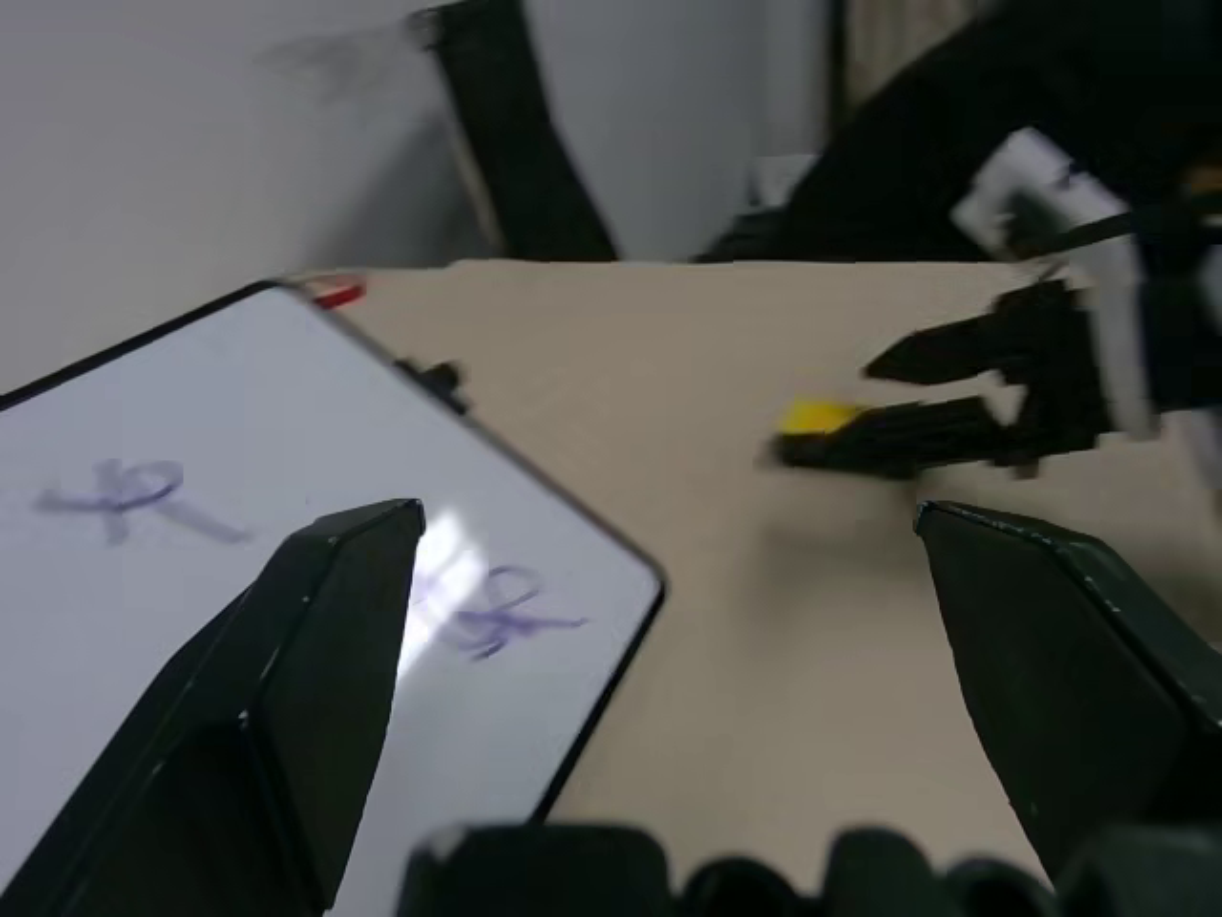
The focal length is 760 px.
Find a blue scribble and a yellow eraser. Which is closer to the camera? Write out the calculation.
Blue scribble: pixel (146, 486), depth ~ 22.0 cm
Yellow eraser: pixel (808, 419), depth ~ 39.0 cm
Depths: 22.0 < 39.0
Closer to the camera: blue scribble
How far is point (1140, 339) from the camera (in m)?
0.252
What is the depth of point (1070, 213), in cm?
26.4
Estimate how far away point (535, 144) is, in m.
0.885
